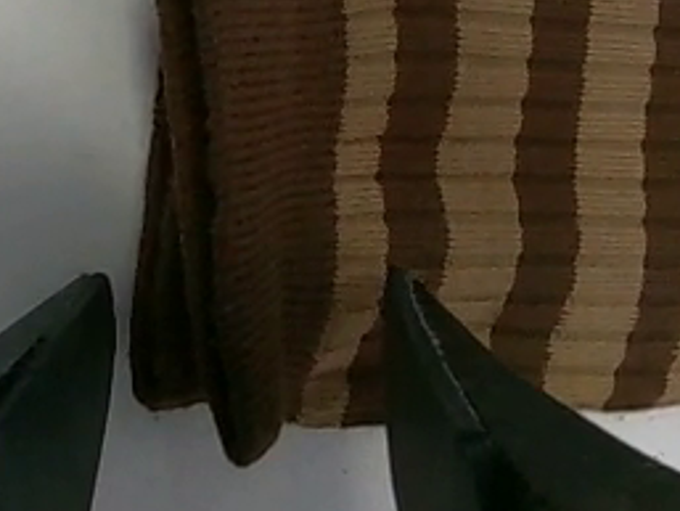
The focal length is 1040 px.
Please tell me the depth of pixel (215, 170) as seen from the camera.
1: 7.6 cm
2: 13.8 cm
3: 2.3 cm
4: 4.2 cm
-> 2
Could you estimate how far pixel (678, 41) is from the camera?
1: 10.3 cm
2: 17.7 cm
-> 2
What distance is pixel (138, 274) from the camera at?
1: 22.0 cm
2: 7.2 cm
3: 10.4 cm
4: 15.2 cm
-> 4
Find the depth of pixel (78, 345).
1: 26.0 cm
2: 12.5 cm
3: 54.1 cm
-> 2
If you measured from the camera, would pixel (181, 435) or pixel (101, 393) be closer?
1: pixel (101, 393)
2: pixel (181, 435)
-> 1
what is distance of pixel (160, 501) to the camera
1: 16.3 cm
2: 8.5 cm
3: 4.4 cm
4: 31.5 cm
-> 1
